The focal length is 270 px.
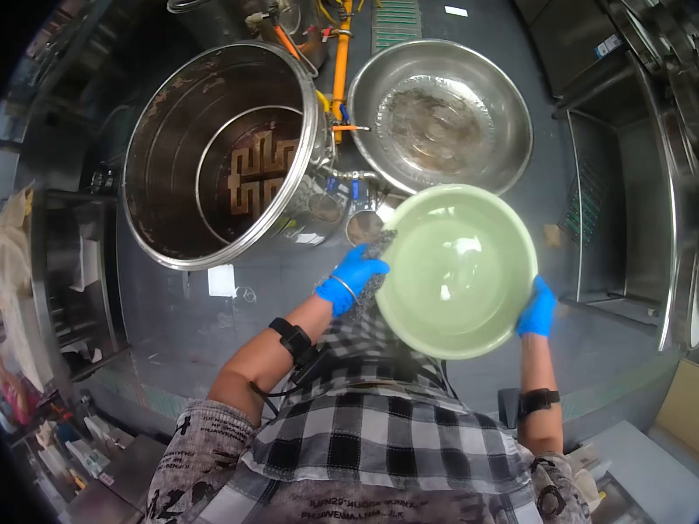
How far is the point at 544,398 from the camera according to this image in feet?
0.959

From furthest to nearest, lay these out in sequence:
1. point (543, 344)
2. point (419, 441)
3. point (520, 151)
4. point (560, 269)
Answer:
point (560, 269) > point (520, 151) > point (543, 344) > point (419, 441)

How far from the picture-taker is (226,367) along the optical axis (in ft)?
1.004

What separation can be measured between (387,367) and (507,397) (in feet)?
0.671

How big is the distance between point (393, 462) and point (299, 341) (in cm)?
21.8

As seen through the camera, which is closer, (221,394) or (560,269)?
(221,394)

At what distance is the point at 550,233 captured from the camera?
1172mm

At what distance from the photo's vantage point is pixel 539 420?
0.278 meters

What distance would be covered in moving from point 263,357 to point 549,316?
1.538ft

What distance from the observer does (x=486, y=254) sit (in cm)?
50.2

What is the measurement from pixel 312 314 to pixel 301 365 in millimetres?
76

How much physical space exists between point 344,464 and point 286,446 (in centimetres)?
4.7

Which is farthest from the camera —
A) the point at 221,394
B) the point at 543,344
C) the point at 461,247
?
the point at 461,247

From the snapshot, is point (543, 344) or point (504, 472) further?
point (543, 344)

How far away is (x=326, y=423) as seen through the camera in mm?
188

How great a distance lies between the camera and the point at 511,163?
3.244 ft

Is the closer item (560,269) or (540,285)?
(540,285)

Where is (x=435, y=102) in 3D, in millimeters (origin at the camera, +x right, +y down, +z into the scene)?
(419, -819, 1144)

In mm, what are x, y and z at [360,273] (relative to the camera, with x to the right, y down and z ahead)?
(16, 17, 411)

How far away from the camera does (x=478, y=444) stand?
0.183m

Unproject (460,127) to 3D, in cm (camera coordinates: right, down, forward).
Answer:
(54.1, -67.9, 114.6)

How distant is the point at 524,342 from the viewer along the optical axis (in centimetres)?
38.2

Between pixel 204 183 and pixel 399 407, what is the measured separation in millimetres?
949
